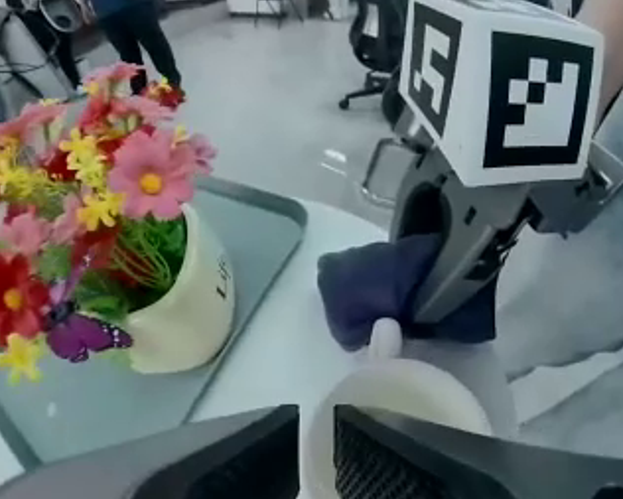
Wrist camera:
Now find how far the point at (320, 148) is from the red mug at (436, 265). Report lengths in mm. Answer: I don't see any red mug in this image.
Which is closest to the camera between the point at (353, 259) and the point at (460, 12)? Answer: Looks like the point at (460, 12).
